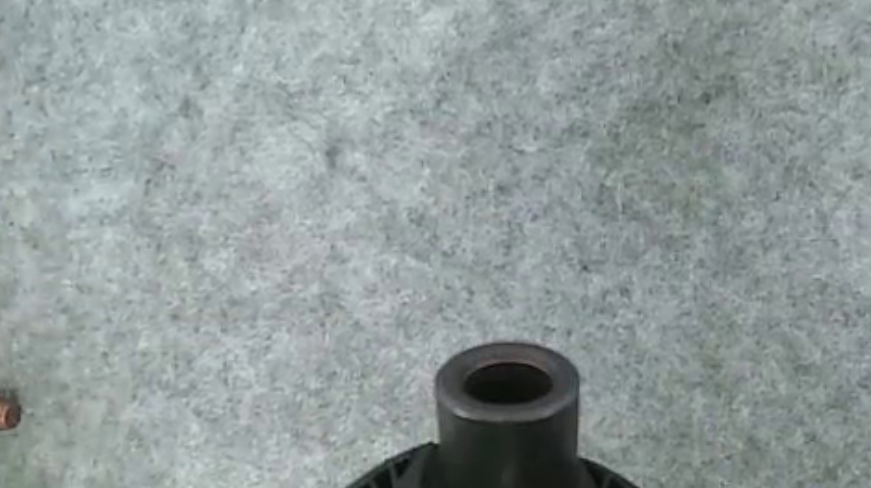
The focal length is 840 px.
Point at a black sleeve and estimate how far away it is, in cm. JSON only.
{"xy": [507, 451], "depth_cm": 11.3}
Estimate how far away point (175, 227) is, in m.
0.255
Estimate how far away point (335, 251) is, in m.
0.247
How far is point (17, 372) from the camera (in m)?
0.262
